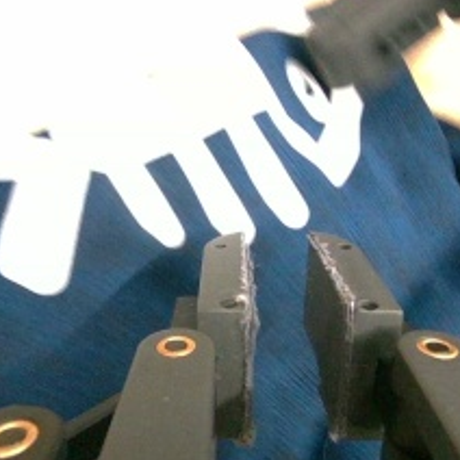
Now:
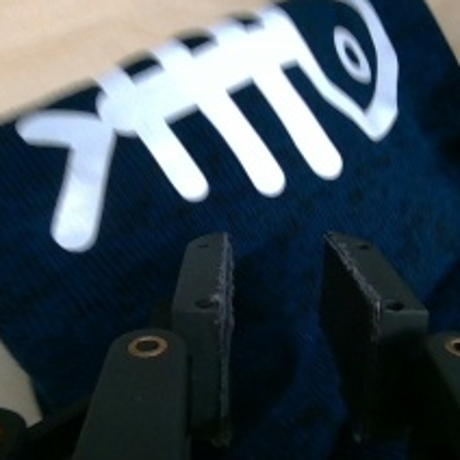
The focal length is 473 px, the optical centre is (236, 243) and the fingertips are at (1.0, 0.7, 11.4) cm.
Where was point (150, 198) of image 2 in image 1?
[123, 241]
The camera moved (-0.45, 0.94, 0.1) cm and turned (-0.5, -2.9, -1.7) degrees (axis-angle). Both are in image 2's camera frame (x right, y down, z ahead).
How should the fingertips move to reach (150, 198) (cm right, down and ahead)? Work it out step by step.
In image 1: (123, 241)
Lens distortion: small
With the camera's turn undone = (123, 241) rotated by (0.5, 2.9, 1.7) degrees = (148, 234)
Shift in y = 234 - 198 = 36 px
Pixels from centre = 234 - 243 = -9 px
Depth = (focal length · move down - pixels from centre · move ahead) / shift = (473 · 0.94 - (-9) · 0.1) / 36 = (444.62 - (-0.9)) / 36 = 445.52 / 36 = 12.4 cm
Right of the camera = (x - centre x) · depth / focal length = (150 - 236) · 12.4 / 473 = -2.3 cm
Down from the camera = (y - centre y) · depth / focal length = (198 - 243) · 12.4 / 473 = -1.2 cm
From the fingertips = (right, down, depth) - fingertips = (-2.3, -1.2, 12.4) - (1.0, 0.7, 11.4) = (-3.3, -1.9, 1.0) cm
If I closed now, would that point be between the fingertips? no
